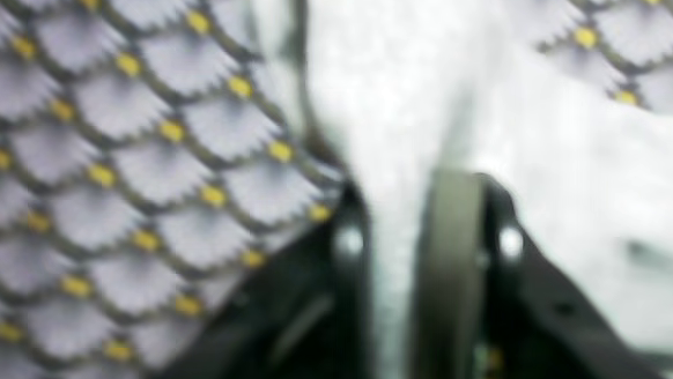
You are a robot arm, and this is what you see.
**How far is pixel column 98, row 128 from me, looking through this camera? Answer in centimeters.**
Roughly 23.1 cm.

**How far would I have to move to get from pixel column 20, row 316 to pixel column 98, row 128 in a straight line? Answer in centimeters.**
Roughly 7.0 cm.

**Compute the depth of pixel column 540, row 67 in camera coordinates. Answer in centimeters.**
Roughly 21.8 cm.

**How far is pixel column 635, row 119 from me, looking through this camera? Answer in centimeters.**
Roughly 21.3 cm.

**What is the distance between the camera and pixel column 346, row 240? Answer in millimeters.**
Roughly 99 mm.

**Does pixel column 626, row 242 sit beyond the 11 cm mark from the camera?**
Yes.

